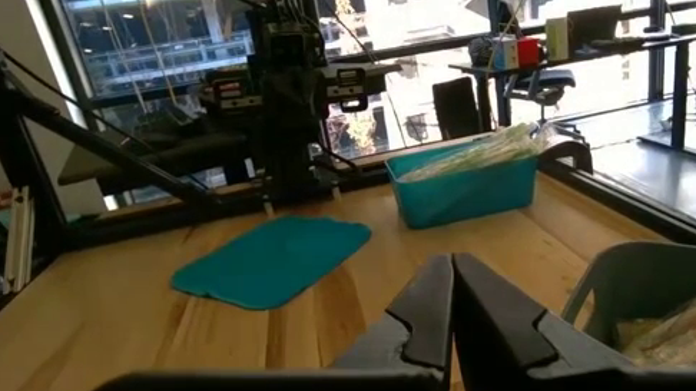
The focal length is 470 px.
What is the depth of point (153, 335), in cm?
43.8
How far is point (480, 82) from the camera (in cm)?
261.8
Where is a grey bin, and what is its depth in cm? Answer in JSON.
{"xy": [648, 277], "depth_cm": 31.4}
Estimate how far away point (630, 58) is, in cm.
405.0
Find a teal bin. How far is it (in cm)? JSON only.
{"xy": [466, 195], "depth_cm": 57.9}
